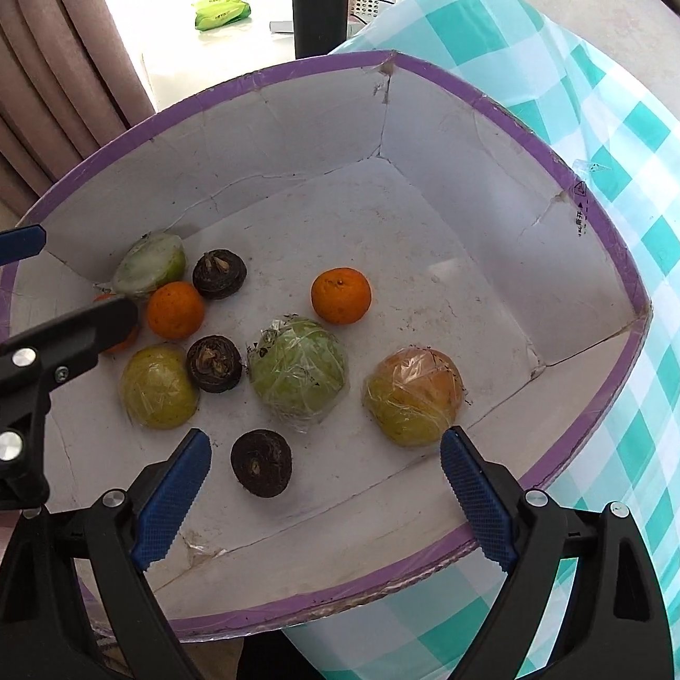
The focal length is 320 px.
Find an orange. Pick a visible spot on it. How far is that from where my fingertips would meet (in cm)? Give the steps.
Where the fingertips would meet: pixel (330, 436), depth ≈ 12.9 cm
Orange: pixel (340, 293), depth ≈ 19.7 cm
Ahead = object depth − fingertip depth = 19.7 − 12.9 = 6.8 cm
Right of the fingertips ≈ 0.7 cm
Down from the fingertips ≈ -7.0 cm
Straight-line distance = √(ahead² + right² + down²) = √(6.8² + 0.7² + (-7.0)²) = 9.8 cm
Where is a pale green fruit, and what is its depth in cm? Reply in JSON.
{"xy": [155, 260], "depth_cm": 20.7}
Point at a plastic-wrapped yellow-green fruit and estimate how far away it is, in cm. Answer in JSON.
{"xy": [160, 397], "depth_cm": 19.0}
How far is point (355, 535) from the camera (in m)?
0.13
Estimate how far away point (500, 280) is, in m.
0.22
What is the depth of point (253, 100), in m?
0.17
